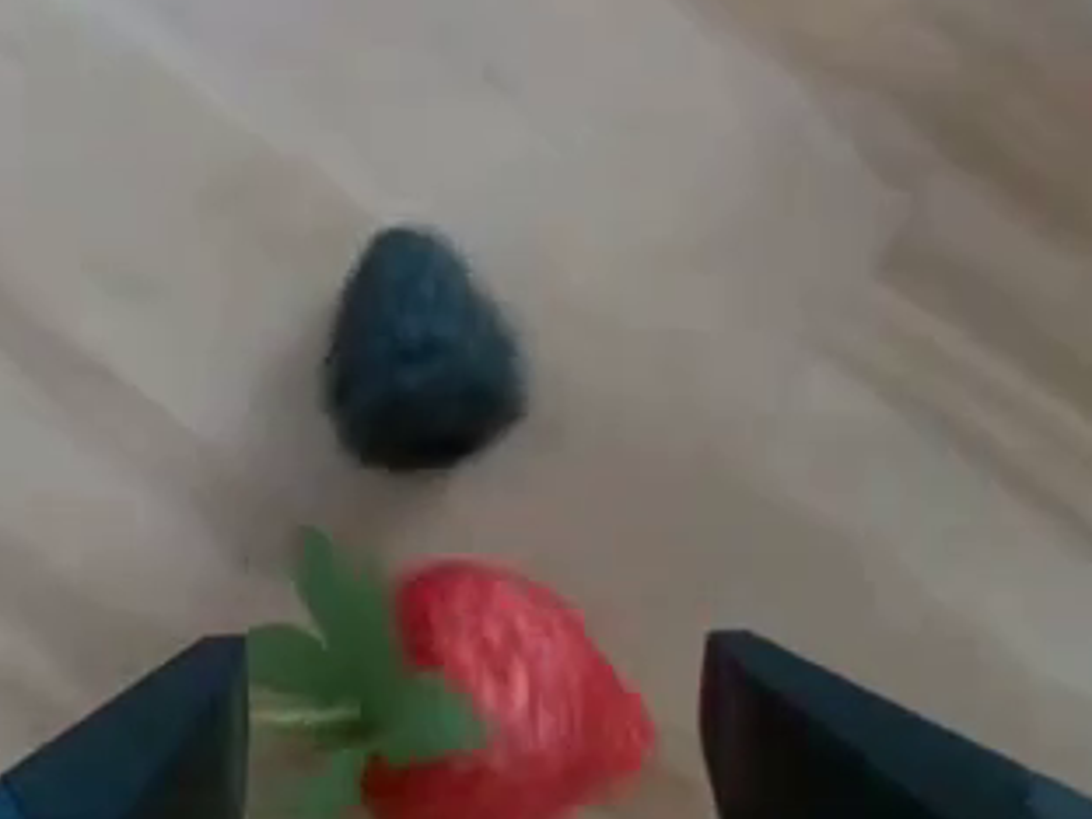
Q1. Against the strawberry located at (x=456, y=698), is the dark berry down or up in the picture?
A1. up

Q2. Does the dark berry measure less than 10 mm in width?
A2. No

